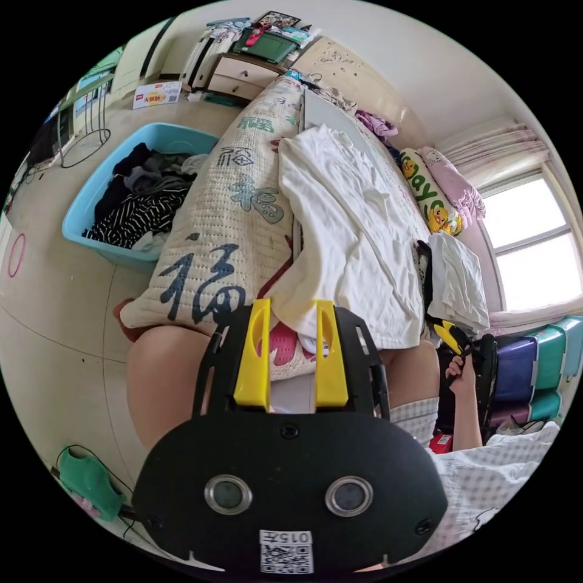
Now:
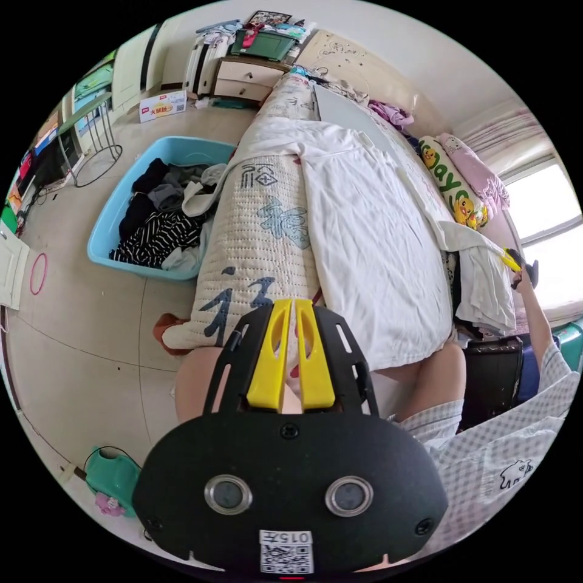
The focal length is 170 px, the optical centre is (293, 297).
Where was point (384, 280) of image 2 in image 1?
[353, 264]
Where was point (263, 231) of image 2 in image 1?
[232, 203]
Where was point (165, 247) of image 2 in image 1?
[137, 230]
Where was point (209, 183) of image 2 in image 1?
[188, 172]
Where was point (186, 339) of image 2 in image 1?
[142, 309]
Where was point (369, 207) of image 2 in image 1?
[342, 198]
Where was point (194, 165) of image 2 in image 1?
[177, 153]
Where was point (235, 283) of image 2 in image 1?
[198, 248]
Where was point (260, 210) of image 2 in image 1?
[232, 185]
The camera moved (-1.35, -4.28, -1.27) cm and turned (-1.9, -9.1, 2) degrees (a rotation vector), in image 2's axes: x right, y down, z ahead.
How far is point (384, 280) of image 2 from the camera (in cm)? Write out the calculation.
Match in image 1: (353, 264)
Lens distortion: too large to triangulate
Estimated depth ≈ 28.6 cm
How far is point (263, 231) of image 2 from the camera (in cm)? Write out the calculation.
Match in image 1: (232, 203)
Lens distortion: too large to triangulate
Estimated depth ≈ 22.7 cm
